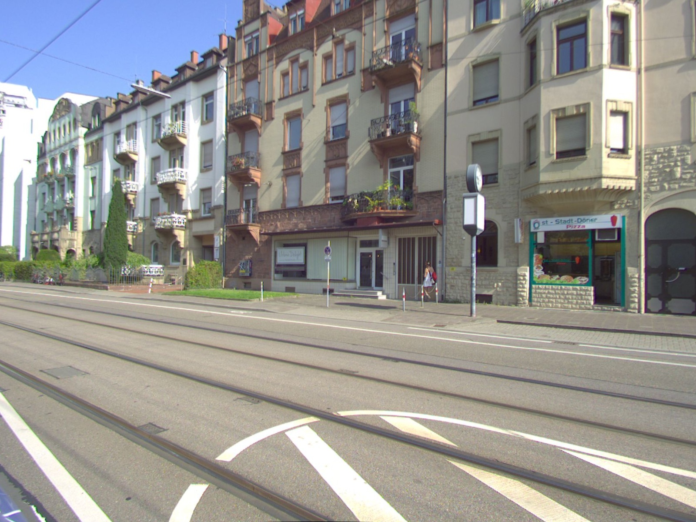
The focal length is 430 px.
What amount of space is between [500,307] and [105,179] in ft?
129

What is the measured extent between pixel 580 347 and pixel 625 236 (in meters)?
7.84

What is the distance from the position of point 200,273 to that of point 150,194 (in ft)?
42.4

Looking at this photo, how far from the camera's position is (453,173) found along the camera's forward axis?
66.3ft

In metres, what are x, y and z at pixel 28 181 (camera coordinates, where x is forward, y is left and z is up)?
(58.49, 45.13, 10.94)

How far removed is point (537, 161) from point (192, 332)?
1403 cm

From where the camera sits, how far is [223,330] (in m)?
10.5

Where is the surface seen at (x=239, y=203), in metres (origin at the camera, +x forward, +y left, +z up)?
(29.24, 7.47, 3.83)

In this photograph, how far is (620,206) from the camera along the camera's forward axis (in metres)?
16.3

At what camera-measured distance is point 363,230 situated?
22.7 metres

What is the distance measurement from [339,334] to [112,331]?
5407mm

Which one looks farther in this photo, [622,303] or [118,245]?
[118,245]

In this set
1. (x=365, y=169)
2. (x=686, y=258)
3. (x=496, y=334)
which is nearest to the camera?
(x=496, y=334)

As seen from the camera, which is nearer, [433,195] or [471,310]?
[471,310]

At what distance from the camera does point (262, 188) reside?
1098 inches

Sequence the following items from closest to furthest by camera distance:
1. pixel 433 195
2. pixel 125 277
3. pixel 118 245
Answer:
pixel 433 195 → pixel 118 245 → pixel 125 277

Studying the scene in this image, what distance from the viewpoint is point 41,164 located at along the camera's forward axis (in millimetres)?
53111

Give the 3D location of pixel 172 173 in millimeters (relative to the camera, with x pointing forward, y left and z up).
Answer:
(32210, 13351, 6453)

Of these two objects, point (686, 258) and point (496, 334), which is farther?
point (686, 258)

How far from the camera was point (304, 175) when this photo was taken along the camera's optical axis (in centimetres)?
2567

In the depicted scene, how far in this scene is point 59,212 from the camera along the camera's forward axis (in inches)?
1859

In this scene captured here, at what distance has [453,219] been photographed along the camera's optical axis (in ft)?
66.0

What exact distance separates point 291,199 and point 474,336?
17087 mm
